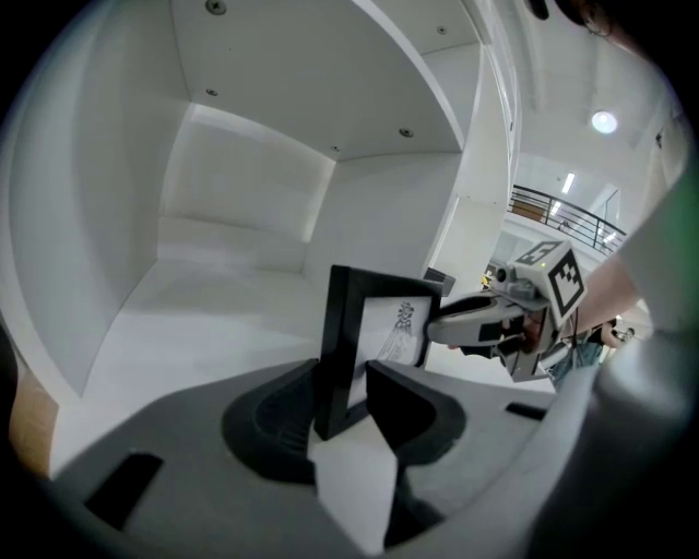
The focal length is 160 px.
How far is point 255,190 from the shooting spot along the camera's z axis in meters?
0.234

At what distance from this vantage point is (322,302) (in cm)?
24.8

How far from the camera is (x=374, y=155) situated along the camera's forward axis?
20.0 centimetres

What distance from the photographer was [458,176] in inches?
5.07

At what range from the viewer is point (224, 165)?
0.188m

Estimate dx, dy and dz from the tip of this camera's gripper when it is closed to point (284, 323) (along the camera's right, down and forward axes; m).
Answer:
(-0.079, -0.002, 0.065)

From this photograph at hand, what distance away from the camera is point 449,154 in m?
0.129

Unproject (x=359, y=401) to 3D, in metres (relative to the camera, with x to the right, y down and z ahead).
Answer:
(0.009, 0.091, 0.106)

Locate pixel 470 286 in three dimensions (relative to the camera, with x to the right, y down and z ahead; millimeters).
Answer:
(561, 38, 655)

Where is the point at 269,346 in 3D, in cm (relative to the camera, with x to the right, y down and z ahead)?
(-7.4, 6.5, 14.1)

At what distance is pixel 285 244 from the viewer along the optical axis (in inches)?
11.55

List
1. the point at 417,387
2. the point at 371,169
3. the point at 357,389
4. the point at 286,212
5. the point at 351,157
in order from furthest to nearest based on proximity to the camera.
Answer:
the point at 286,212
the point at 351,157
the point at 371,169
the point at 357,389
the point at 417,387

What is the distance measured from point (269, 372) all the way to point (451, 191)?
20.2 cm

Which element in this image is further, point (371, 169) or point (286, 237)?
point (286, 237)

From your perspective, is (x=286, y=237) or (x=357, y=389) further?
(x=286, y=237)

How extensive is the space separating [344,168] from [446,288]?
649 millimetres

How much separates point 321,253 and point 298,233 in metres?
0.077

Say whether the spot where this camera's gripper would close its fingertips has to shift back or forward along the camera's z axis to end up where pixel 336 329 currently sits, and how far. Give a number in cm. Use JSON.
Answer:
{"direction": "back", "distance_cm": 1.9}

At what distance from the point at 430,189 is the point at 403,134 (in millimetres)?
65

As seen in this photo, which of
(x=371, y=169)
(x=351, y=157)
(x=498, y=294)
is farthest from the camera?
(x=351, y=157)

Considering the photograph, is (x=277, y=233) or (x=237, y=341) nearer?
(x=237, y=341)

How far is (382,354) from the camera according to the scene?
0.115 m

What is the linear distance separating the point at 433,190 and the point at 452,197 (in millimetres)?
21

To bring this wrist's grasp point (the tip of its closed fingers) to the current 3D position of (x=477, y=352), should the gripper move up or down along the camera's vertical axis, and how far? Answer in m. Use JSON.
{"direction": "down", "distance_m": 0.041}

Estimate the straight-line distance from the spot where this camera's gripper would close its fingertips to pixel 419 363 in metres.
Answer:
0.083

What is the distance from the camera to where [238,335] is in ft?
0.446

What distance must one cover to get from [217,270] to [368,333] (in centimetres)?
24.5
